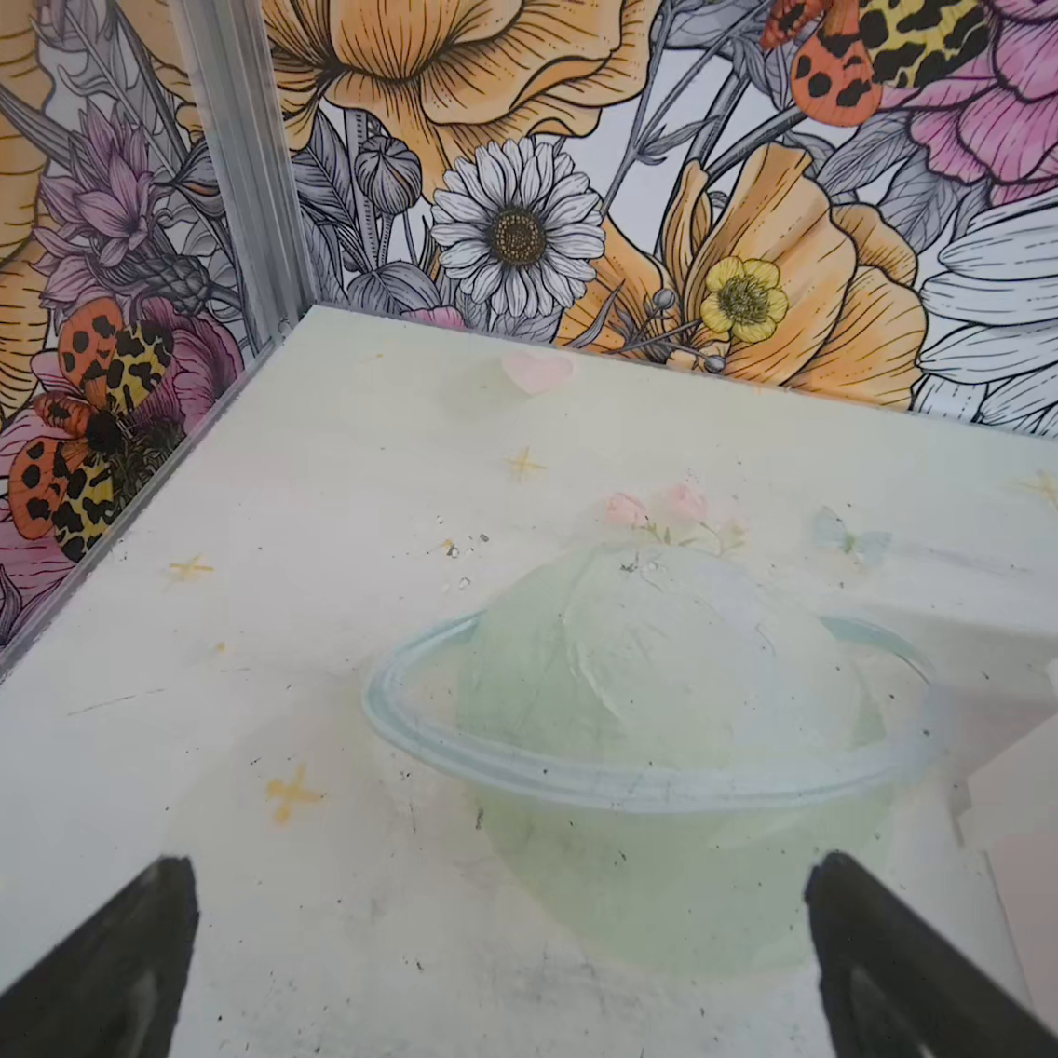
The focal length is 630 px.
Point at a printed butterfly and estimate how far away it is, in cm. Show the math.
Pixel: (71, 479)
Edges: (55, 531), (124, 319)
Size in pixels = √((124 − 55)² + (531 − 319)²) = 223 px
Physical size ≈ 12.5 cm
Distance from the camera = focal length × physical size / size in pixels = 630 × 12.5 / 223 = 35.3 cm
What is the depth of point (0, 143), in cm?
29.2
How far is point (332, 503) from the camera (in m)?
0.36
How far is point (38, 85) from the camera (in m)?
0.30
